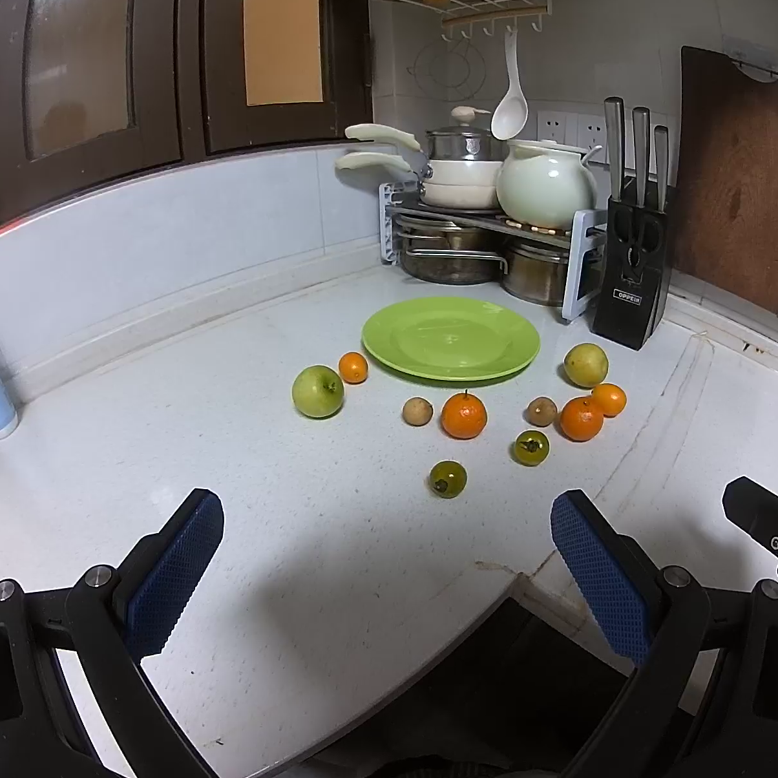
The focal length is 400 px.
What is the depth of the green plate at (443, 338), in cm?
49.5
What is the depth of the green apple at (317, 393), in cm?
37.7
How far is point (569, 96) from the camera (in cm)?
53.2
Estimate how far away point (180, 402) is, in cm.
41.4
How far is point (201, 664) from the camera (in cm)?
18.1
